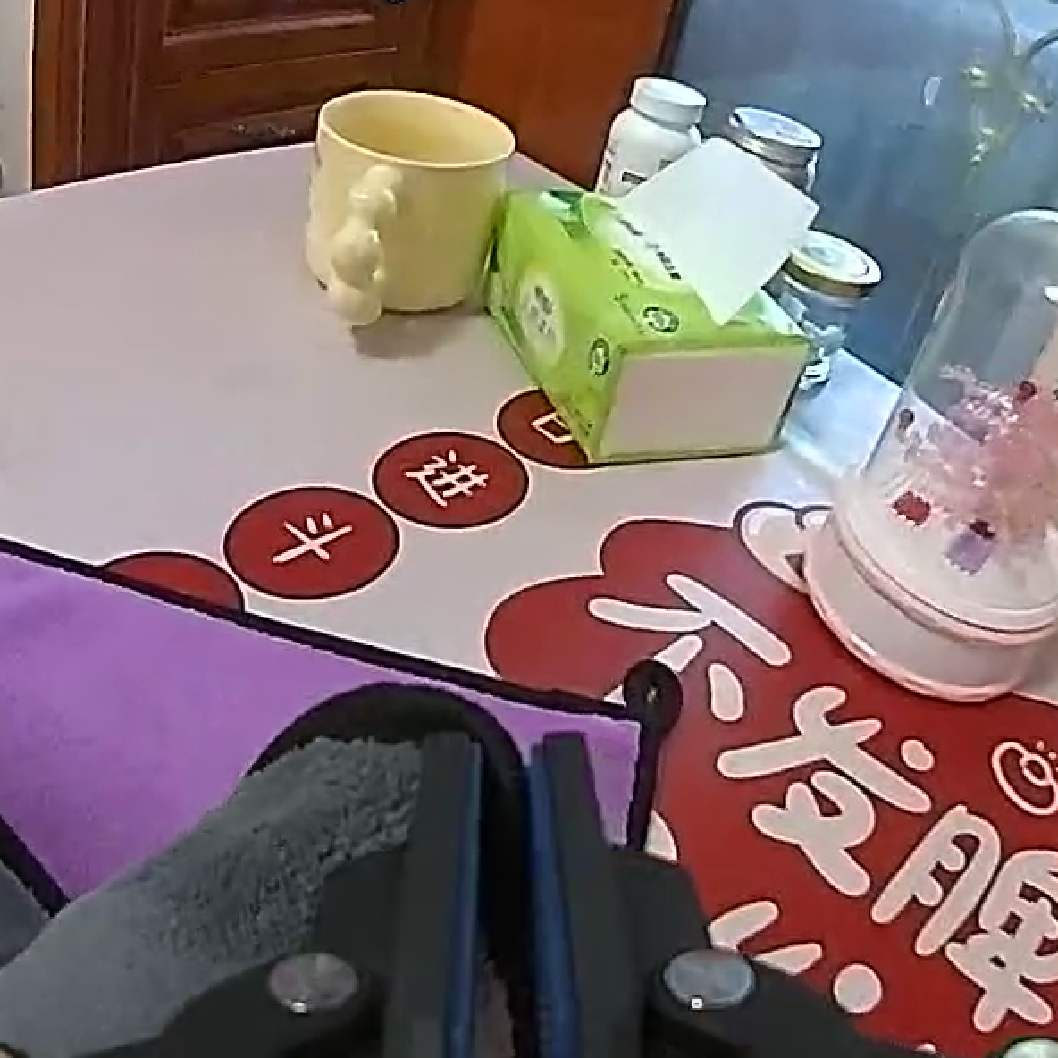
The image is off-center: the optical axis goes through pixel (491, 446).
Q: Report the vector from the camera to the cream mug as three numbers in mm, with axes x forward, y left, z up.
A: (465, 40, 117)
